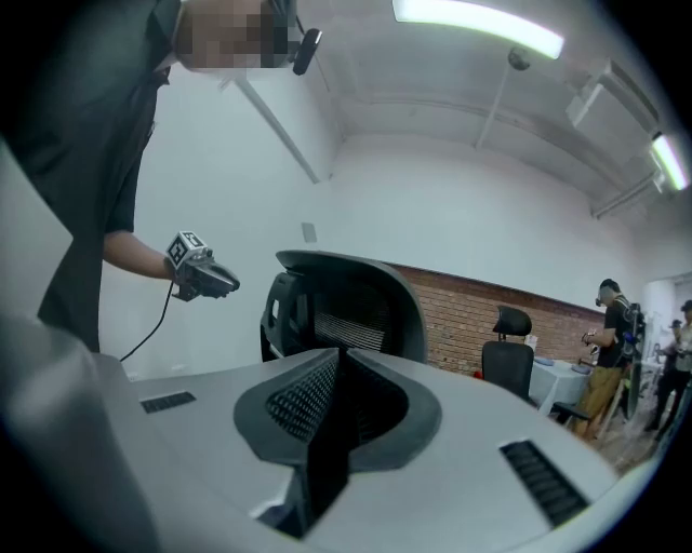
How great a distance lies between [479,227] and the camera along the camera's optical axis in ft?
4.487

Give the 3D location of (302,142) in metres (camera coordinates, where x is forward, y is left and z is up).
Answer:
(1.251, 0.381, 1.201)

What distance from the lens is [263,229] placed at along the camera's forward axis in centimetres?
119.7

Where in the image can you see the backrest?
(341, 302)

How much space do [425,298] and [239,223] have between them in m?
1.729

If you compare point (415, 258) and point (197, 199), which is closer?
point (197, 199)

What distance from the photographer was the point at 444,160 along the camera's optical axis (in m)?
1.529

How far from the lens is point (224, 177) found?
31.06 inches

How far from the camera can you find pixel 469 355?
4.307 ft

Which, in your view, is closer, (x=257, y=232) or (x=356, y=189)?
(x=257, y=232)

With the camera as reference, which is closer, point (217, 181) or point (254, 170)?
point (217, 181)

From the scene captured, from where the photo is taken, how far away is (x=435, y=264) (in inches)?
57.92

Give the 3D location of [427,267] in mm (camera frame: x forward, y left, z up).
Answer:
(1488, -816, 47)

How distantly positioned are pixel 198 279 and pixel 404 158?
2213 mm

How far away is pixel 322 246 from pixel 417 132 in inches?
75.51

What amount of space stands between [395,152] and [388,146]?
0.145 meters

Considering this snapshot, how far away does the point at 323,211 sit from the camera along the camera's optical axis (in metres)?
1.845

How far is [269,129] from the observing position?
0.956 meters
